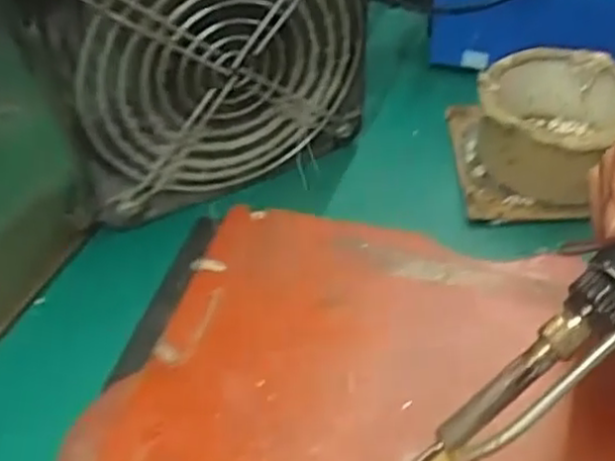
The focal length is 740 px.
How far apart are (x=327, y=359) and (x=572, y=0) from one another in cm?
26.8

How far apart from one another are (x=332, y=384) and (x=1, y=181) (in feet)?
0.97

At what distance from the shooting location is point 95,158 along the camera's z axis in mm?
352

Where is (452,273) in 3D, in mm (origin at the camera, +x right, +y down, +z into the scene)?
(60, 18, 302)

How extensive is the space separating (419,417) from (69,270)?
7.52 inches

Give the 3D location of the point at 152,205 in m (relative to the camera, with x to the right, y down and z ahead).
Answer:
(-0.077, -0.013, 0.385)

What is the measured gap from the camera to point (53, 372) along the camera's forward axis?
336mm

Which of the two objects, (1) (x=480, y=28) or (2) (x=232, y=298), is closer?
(2) (x=232, y=298)

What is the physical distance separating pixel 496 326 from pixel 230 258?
0.378ft

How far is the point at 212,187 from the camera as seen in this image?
1.283 feet

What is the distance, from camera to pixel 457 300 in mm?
294

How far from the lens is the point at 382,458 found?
24.9 cm

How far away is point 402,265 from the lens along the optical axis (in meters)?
0.31

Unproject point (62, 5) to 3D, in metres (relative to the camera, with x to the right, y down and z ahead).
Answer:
(-0.092, -0.086, 0.292)

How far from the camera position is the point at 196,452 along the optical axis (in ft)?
0.84

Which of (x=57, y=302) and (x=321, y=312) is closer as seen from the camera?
(x=321, y=312)

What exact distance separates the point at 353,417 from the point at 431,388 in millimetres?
31

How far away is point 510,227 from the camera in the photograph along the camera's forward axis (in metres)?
0.37

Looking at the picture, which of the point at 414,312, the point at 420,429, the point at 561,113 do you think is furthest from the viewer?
the point at 561,113

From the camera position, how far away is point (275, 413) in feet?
0.87

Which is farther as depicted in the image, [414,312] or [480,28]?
[480,28]

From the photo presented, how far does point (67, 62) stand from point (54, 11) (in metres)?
0.02

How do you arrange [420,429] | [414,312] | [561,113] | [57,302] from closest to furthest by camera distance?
1. [420,429]
2. [414,312]
3. [57,302]
4. [561,113]
